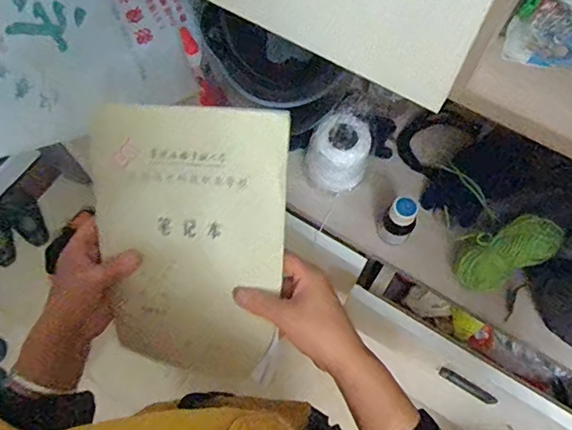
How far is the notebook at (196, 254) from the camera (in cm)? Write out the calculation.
Edges: (189, 106), (189, 370)
Real size ~ 24.7 cm
Apparent size = 370 - 106 = 264 px
Focal length ~ 480 px
Distance = focal length * real size / apparent size = 480 * 24.7 / 264 = 44.9 cm
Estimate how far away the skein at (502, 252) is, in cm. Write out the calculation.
Edges: (454, 276), (558, 225)
Real size ~ 13.9 cm
Apparent size = sqrt((558 - 454)**2 + (276 - 225)**2) = 116 px
Distance = focal length * real size / apparent size = 480 * 13.9 / 116 = 57.5 cm
